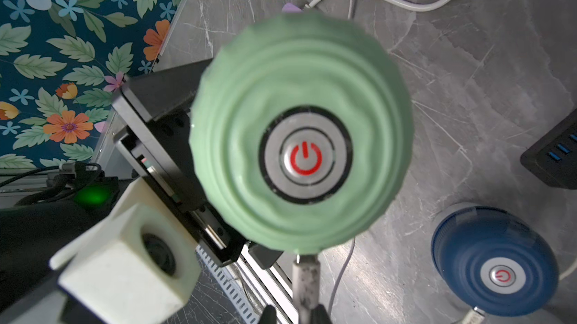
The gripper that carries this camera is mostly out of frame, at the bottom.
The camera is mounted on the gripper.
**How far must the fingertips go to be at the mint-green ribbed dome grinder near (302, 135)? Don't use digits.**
seven centimetres

